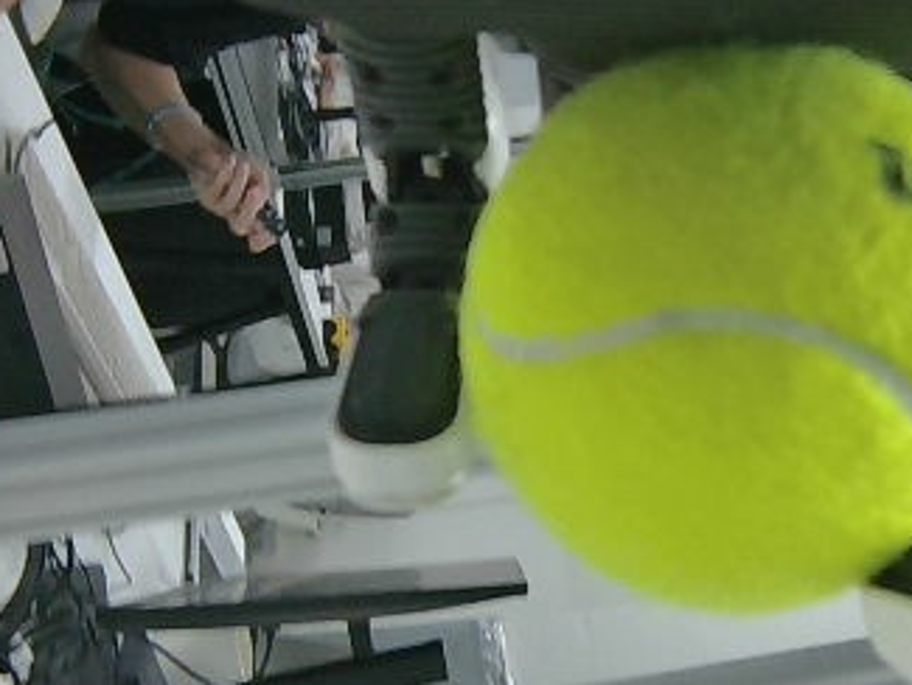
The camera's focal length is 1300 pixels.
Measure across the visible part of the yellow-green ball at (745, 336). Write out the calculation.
Actual size ≈ 5.1 cm
Edges: (745, 49), (745, 610)
Size in pixels = 610 − 49 = 561 px
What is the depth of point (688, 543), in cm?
11.5
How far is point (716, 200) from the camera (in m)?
0.11
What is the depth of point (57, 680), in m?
1.01
